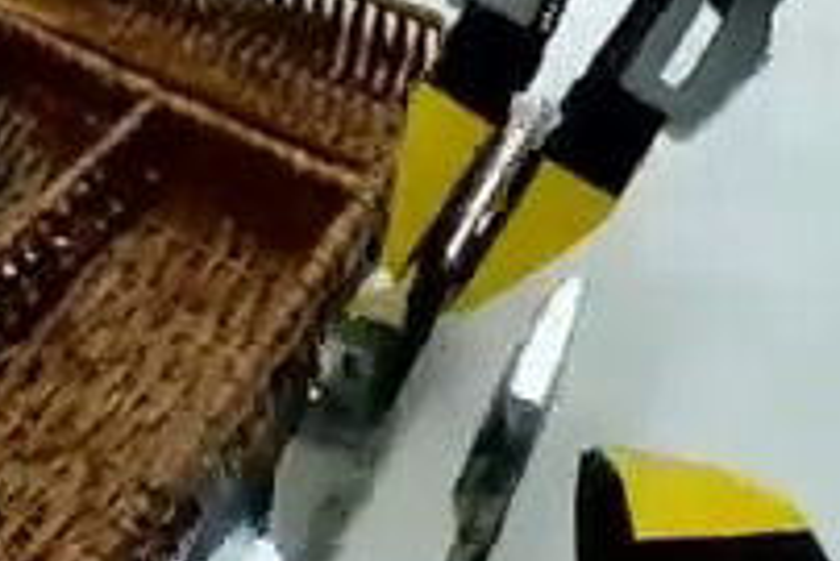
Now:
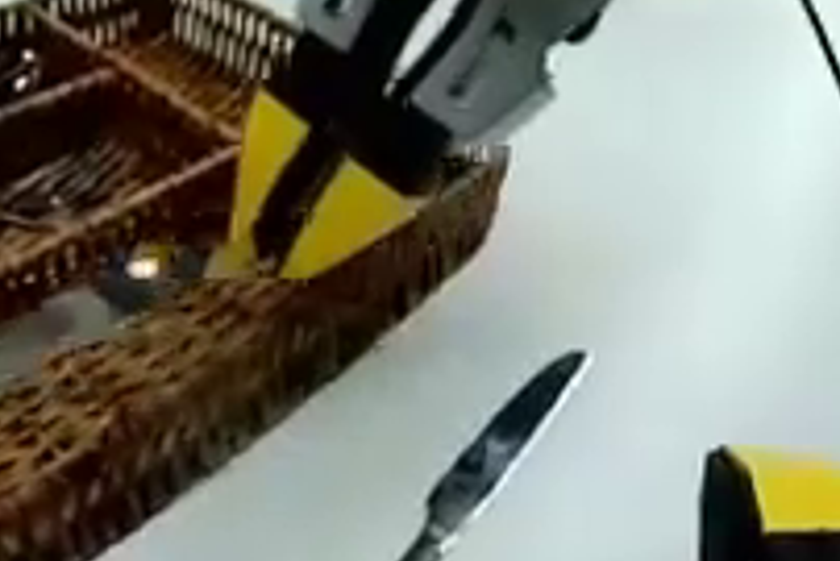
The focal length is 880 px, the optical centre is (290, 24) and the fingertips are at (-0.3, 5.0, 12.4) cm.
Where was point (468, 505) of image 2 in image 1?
[501, 494]
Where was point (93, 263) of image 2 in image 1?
[18, 282]
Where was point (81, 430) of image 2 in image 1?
[58, 498]
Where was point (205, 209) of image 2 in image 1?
[137, 178]
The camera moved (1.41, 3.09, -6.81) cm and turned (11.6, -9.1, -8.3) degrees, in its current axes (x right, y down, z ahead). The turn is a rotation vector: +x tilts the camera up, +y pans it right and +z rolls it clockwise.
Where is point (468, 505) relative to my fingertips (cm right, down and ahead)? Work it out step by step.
In image 1: (501, 494)
Lens distortion: significant, but it mostly cancels in the depth
Corrected for the turn = (501, 494) rotated by (-11.6, 9.1, 8.3) degrees = (601, 833)
Shift in y = 833 − 505 = 328 px
Pixels from centre = 833 − 24 = 809 px
Depth = (focal length × move down − pixels from centre × move ahead) / shift = (880 × 3.09 − 809 × (-6.81)) / 328 = (2719.2 − (-5509.29)) / 328 = 8228.49 / 328 = 25.1 cm
Right of the camera ≈ 5.8 cm
Down from the camera ≈ 15.6 cm
From the fingertips = (right, down, depth) − fingertips = (5.8, 15.6, 25.1) − (-0.3, 5.0, 12.4) = (6.1, 10.6, 12.7) cm
If I closed now, would that point be between the fingertips? no
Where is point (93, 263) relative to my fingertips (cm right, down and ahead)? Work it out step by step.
In image 1: (18, 282)
Lens distortion: significant, but it mostly cancels in the depth
Corrected for the turn = (18, 282) rotated by (-11.6, 9.1, 8.3) degrees = (102, 440)
Shift in y = 440 − 263 = 177 px
Pixels from centre = 440 − 24 = 416 px
Depth = (focal length × move down − pixels from centre × move ahead) / shift = (880 × 3.09 − 416 × (-6.81)) / 177 = (2719.2 − (-2832.96)) / 177 = 5552.16 / 177 = 31.4 cm
Right of the camera ≈ -7.4 cm
Down from the camera ≈ 8.9 cm
From the fingertips = (right, down, depth) − fingertips = (-7.4, 8.9, 31.4) − (-0.3, 5.0, 12.4) = (-7.1, 3.9, 19.0) cm
If I closed now, would that point be between the fingertips? no
